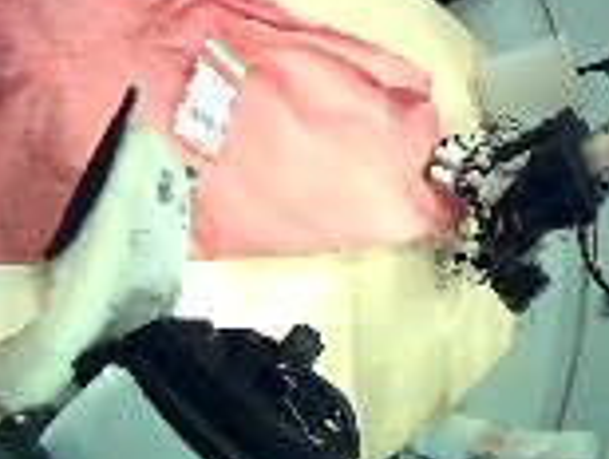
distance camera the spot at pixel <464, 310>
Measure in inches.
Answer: 19.1 inches
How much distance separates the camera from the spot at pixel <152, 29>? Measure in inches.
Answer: 5.5 inches
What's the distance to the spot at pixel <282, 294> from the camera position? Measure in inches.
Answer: 10.5 inches
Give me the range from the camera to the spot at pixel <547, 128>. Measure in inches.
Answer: 10.3 inches
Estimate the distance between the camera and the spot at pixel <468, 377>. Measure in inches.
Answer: 20.5 inches
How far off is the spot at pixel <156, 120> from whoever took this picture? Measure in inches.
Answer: 6.0 inches
